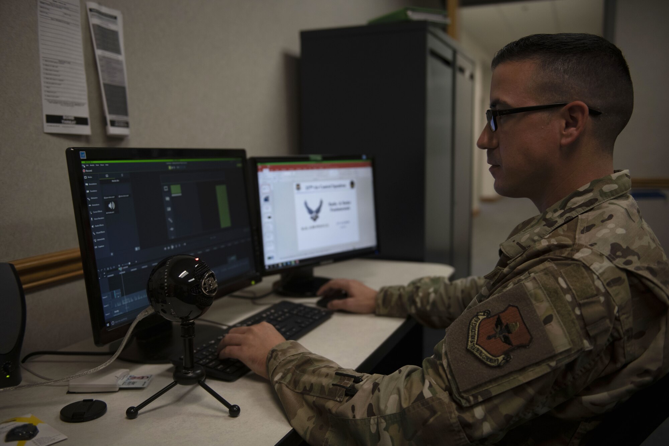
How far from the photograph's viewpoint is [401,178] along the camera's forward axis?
1.96 m

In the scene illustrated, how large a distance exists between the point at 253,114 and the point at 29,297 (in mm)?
1041

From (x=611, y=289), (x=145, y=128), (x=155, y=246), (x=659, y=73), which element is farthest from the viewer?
(x=659, y=73)

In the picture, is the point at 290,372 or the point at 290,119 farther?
the point at 290,119

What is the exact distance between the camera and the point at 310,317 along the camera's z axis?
122 centimetres

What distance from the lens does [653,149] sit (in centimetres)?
318

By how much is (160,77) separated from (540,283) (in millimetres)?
1232

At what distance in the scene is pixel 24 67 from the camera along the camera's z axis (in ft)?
3.46

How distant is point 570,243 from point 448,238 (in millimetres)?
1667

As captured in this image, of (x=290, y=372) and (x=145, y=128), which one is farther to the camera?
(x=145, y=128)

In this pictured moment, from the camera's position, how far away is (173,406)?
2.72 ft

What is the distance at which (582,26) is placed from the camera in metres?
7.55

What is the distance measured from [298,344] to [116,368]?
382 millimetres

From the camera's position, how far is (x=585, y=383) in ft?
2.28

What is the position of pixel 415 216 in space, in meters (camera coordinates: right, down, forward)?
(0.34, -0.03, 1.95)

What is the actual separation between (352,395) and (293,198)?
2.51 feet

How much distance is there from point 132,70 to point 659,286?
1.34 metres

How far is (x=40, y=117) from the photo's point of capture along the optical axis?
1.09 metres

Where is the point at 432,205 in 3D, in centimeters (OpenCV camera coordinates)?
(43, -8, 206)

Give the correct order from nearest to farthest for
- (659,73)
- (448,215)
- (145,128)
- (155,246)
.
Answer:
(155,246)
(145,128)
(448,215)
(659,73)

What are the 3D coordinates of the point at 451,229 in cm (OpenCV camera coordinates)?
(60, 3, 241)

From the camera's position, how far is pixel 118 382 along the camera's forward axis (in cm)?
89

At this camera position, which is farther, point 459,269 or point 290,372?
point 459,269
